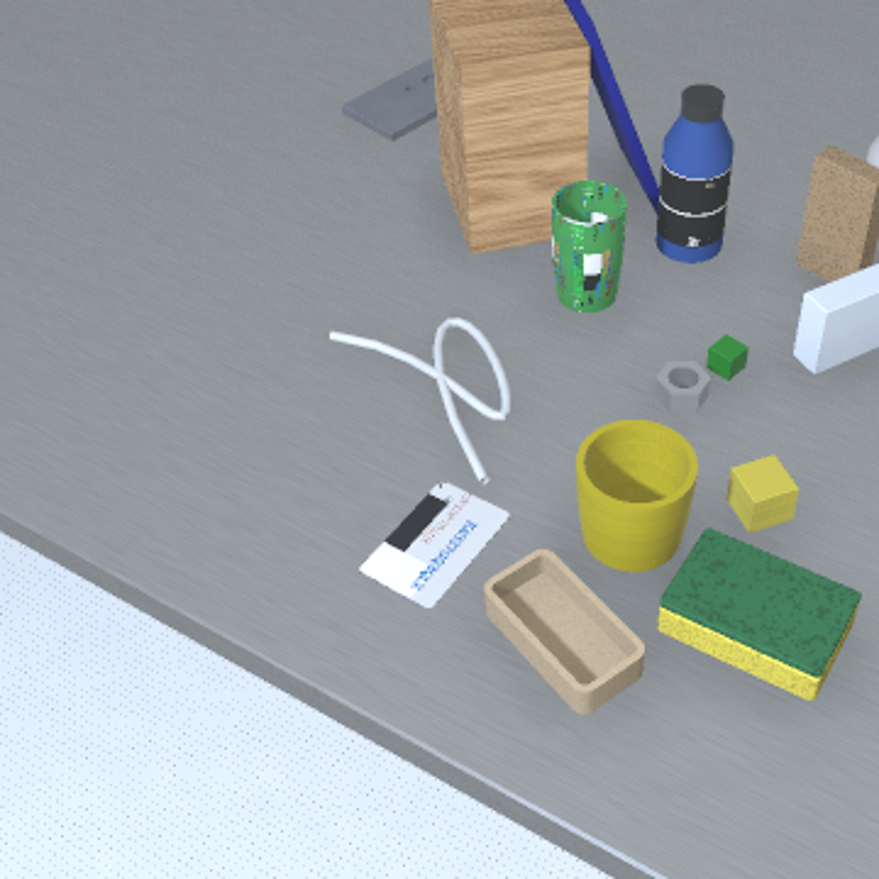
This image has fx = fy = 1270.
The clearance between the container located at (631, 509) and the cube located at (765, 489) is 3.2 cm.
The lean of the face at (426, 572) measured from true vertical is 90°.
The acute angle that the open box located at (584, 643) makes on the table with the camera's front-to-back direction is 31°.
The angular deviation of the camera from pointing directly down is 44°.
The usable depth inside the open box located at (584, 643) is 1.8 cm.
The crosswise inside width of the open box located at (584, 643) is 4.0 cm.
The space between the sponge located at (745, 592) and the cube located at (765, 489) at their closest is 3.0 cm.
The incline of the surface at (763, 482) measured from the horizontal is 1°.
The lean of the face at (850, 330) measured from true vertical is 0°.
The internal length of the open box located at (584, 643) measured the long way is 8.6 cm.
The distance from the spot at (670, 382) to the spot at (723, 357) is 4.0 cm.
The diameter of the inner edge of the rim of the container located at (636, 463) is 6.1 cm.
